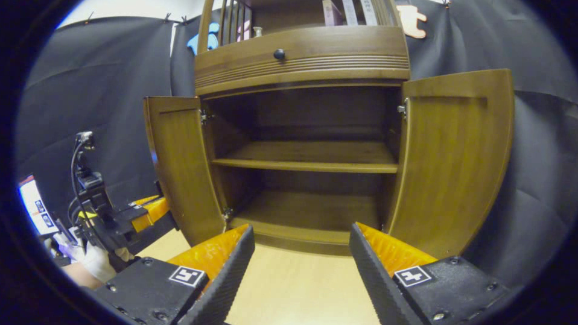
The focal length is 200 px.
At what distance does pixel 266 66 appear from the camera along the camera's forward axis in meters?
0.41

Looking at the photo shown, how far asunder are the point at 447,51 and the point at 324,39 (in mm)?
914

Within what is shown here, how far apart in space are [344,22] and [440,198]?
73.9 centimetres

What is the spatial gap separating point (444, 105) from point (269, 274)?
0.64 m

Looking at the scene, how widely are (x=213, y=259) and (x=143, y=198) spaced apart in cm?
131.5

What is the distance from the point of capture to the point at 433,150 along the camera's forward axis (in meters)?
0.24

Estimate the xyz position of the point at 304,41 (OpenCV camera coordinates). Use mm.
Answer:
(30, -310, 357)

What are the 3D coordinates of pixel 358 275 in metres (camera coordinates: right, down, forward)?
(0.200, 0.390, 0.456)

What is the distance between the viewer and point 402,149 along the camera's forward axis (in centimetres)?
37.2

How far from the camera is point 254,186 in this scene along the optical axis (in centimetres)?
91.0

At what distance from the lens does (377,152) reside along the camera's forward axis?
52.7cm

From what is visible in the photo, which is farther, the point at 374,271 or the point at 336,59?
the point at 336,59

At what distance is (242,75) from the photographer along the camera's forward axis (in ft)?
1.41

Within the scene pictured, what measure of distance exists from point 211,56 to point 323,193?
0.77m

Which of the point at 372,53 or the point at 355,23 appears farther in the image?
the point at 355,23

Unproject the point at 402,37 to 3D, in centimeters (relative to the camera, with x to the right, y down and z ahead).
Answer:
(24.1, -30.5, 27.7)

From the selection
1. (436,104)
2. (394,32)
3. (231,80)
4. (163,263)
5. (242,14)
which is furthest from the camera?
(242,14)

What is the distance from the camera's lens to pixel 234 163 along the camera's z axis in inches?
21.38

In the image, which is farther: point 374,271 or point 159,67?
point 159,67

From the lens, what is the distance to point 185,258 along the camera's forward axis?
0.09 m

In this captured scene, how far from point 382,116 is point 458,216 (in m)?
0.63

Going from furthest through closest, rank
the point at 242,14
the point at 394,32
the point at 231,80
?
the point at 242,14
the point at 231,80
the point at 394,32

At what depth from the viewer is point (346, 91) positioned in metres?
0.72
